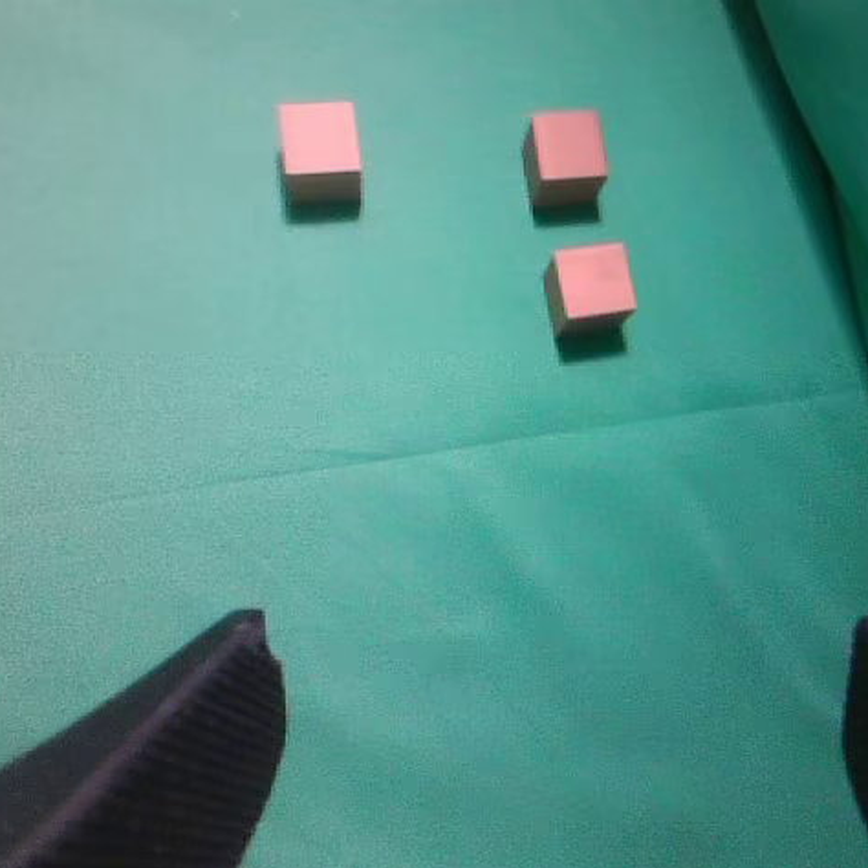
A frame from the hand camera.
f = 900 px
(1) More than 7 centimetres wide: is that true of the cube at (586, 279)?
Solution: no
